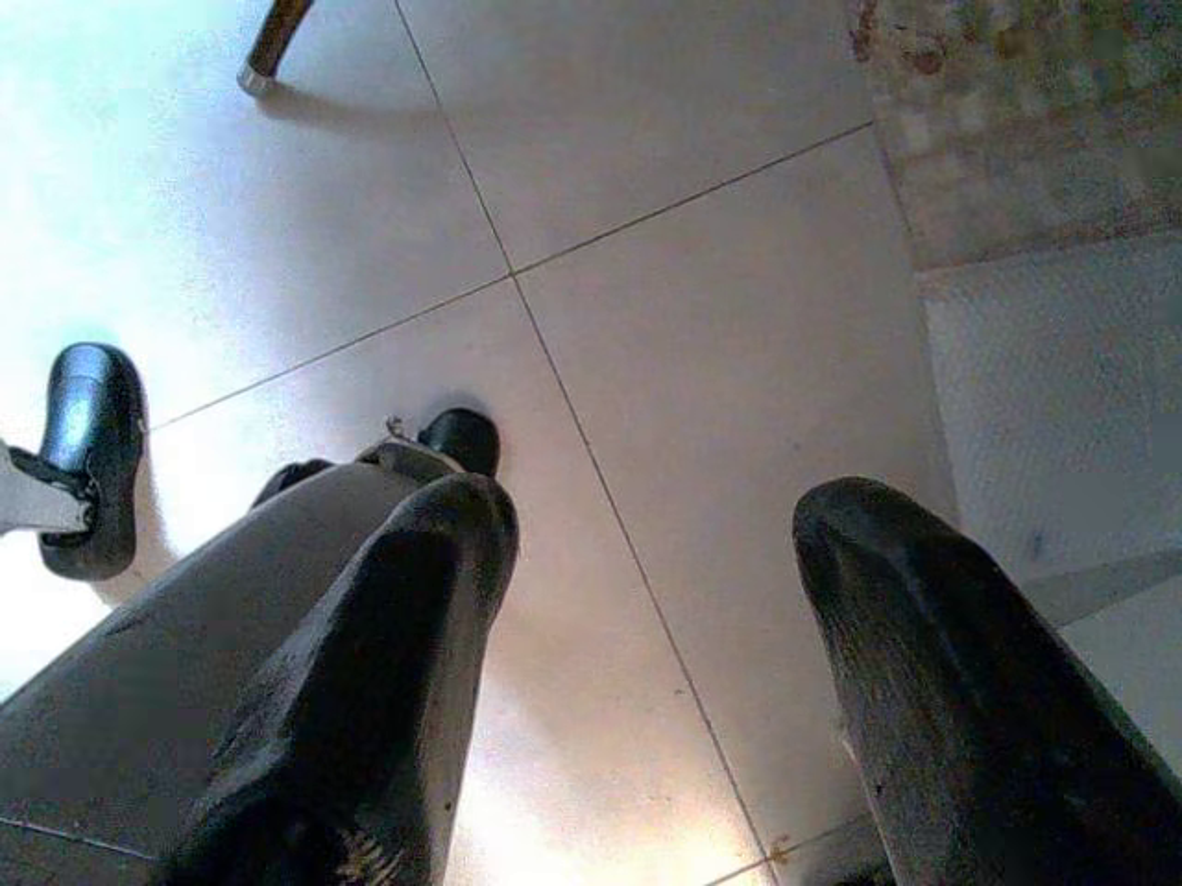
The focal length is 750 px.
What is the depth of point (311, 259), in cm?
60.3
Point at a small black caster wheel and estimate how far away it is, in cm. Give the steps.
Pixel: (462, 434)
Endpoints: (434, 419), (498, 456)
Size in the image = √((498 − 434)² + (456 − 419)²) = 74 px
True size ≈ 6.1 cm
Distance = focal length × true size / size in the image = 750 × 6.1 / 74 = 61.8 cm
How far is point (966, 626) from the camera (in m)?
0.07
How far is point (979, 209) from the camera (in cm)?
65.8
